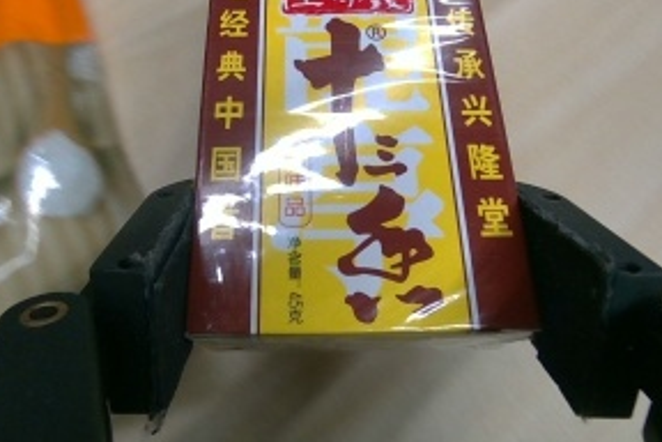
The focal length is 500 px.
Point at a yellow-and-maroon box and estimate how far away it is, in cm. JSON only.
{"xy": [359, 235], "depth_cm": 7.7}
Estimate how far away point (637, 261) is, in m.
0.066
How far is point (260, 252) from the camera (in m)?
0.077
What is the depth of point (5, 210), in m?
0.136
